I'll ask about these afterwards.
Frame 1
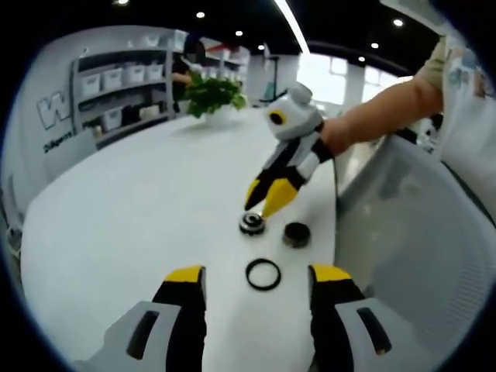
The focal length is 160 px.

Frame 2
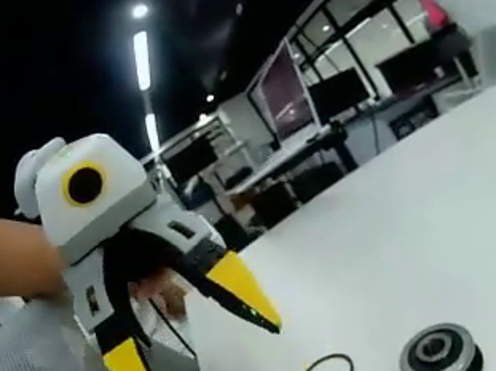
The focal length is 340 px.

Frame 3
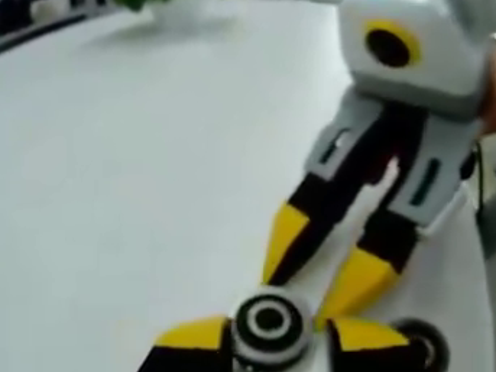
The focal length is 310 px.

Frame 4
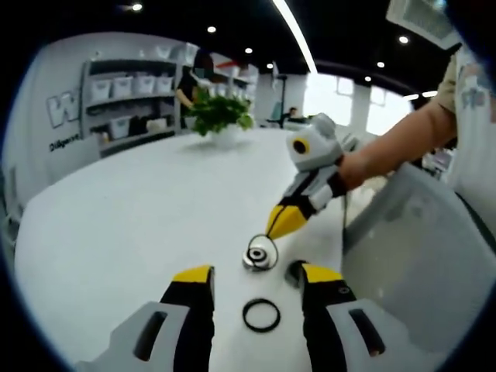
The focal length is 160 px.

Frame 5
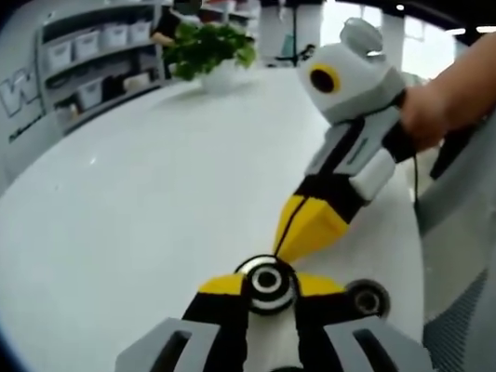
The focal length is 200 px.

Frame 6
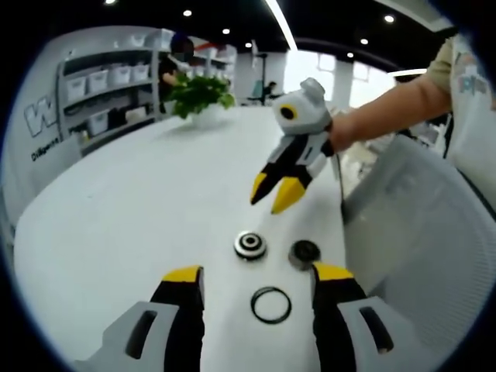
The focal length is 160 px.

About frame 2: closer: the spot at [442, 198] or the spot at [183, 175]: the spot at [442, 198]
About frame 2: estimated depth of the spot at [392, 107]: 1963 mm
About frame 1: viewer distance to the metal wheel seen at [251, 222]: 246 mm
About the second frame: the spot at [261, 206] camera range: 3353 mm
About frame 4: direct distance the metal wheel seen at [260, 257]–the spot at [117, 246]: 263 mm
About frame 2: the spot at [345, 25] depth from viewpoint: 3611 mm
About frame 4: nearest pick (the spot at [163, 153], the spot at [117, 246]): the spot at [117, 246]
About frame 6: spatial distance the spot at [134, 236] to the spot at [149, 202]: 92 mm
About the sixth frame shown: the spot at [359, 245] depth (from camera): 235 mm
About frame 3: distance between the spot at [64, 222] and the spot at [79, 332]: 91 mm
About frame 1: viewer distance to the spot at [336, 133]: 230 mm
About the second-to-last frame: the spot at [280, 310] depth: 111 mm
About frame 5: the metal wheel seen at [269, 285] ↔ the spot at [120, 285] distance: 138 mm
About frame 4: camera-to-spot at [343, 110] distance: 3937 mm
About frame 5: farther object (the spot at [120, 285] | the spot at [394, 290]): the spot at [120, 285]
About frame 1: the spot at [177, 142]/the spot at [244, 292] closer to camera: the spot at [244, 292]
